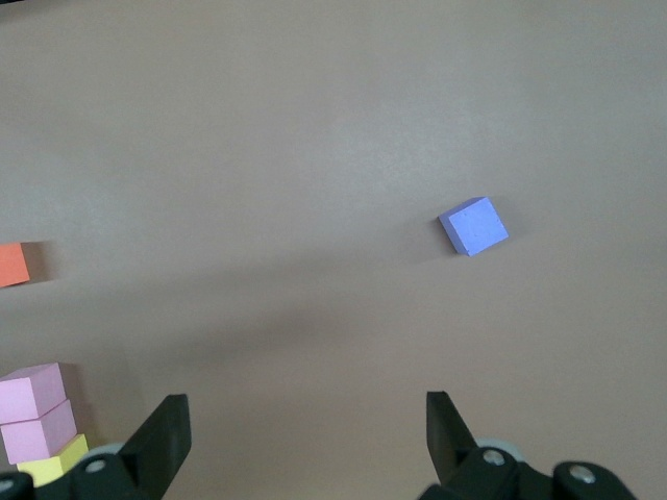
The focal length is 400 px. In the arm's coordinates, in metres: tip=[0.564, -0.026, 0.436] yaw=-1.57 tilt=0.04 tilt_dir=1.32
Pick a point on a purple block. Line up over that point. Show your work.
Purple block: at (472, 226)
Spot straight below the gripper: (338, 260)
Gap right in the image ≈ 0.179 m
Gap up in the image ≈ 0.052 m
Image right, in the arm's axes = (cos(yaw), sin(yaw)) = (cos(-1.57), sin(-1.57)) = (0.001, -1.000)
Image up, in the arm's axes = (-sin(yaw), cos(yaw)) = (1.000, 0.001)
Move = gap right × image right + gap up × image up = 0.179 × (0.001, -1.000) + 0.052 × (1.000, 0.001) = (0.052, -0.179) m
Target = tip + move = (0.564, -0.026) + (0.052, -0.179) = (0.616, -0.205) m
Length of the move = √(0.052² + (-0.179)²) = 0.186 m
Lined up before the move (within 0.02 m)? 0.186 ≥ 0.02, so no
